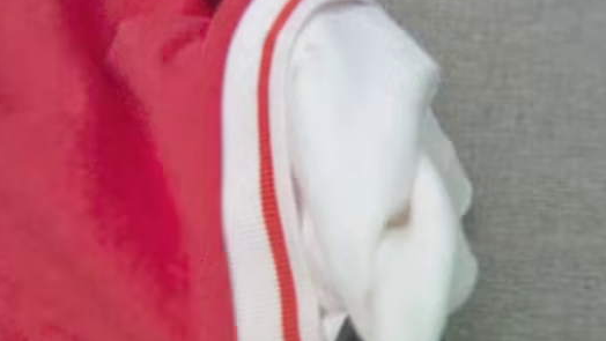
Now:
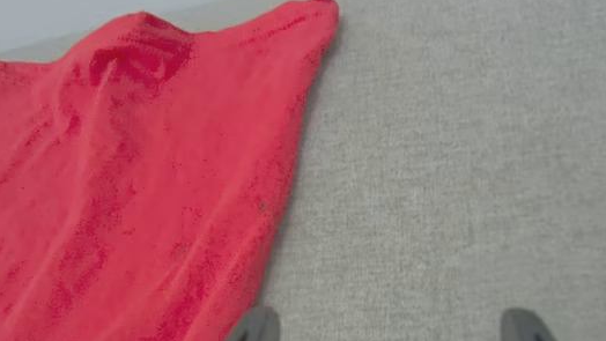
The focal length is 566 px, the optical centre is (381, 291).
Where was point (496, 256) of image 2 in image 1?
[564, 38]
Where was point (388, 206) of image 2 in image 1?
out of view
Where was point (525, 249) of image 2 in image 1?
[597, 35]
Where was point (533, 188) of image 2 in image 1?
out of view
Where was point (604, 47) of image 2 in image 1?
out of view
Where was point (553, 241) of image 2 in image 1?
out of view
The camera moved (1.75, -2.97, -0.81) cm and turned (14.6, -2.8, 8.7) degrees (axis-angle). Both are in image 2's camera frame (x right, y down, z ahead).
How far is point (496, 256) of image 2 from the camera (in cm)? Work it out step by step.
Same point in image 1: (564, 38)
Lens distortion: small
Corrected for the turn = (564, 38) rotated by (-14.6, 2.8, -8.7) degrees = (551, 169)
Disparity in y = 169 - 256 = -87 px
Pixels from centre = 169 - 291 = -122 px
Depth = (focal length · move down - pixels from centre · move ahead) / disparity = (566 · (-2.97) - (-122) · (-0.81)) / (-87) = (-1681.02 - 98.82) / (-87) = -1779.84 / (-87) = 20.5 cm
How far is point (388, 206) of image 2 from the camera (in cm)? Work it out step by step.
Same point in image 1: out of view, so can't triangulate
Estimated depth ≈ 22.3 cm
